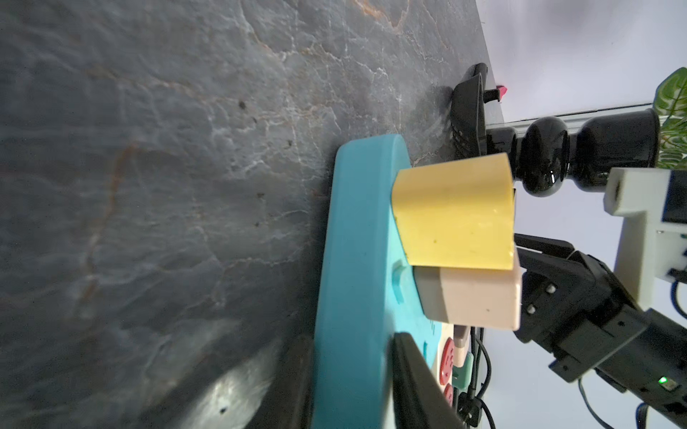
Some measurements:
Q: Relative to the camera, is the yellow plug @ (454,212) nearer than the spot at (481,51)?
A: yes
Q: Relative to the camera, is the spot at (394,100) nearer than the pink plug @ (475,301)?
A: no
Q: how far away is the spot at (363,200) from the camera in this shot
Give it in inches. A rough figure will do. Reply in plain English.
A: The camera is separated from the spot at (363,200) by 4 inches.
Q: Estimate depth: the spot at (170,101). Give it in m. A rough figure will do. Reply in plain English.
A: In camera coordinates, the spot at (170,101) has a depth of 0.07 meters.
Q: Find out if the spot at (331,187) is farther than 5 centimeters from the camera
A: yes
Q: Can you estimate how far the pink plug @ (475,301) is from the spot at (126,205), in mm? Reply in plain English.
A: Taking depth into account, the spot at (126,205) and the pink plug @ (475,301) are 131 millimeters apart.
